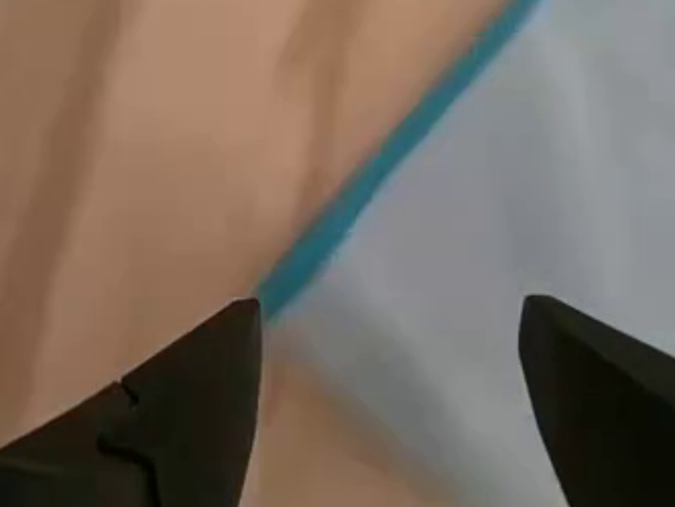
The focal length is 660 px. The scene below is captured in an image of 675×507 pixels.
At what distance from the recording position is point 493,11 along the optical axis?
0.15 meters

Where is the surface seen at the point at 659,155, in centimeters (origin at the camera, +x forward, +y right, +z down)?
(15.7, 7.7, -2.3)

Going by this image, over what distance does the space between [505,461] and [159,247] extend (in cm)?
8.6

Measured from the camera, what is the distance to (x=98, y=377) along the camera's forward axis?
0.13 m

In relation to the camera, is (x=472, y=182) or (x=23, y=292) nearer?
(x=23, y=292)

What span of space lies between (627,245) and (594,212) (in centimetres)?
1.1

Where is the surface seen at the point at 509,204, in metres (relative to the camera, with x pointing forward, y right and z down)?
(0.148, 0.038, -0.011)

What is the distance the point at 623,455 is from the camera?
0.256 ft

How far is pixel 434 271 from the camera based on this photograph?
0.14m

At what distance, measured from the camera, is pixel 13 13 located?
0.13 metres

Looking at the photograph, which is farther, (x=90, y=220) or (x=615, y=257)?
(x=615, y=257)

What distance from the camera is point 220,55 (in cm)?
13.7

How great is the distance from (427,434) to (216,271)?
0.183ft

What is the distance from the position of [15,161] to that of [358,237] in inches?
2.78

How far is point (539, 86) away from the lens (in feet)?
0.50

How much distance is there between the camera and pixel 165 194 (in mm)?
133

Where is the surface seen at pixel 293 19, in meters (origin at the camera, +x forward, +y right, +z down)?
(0.141, -0.010, -0.051)

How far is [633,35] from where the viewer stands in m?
0.16

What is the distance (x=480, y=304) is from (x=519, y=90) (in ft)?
0.16

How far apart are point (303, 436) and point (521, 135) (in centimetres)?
8.2
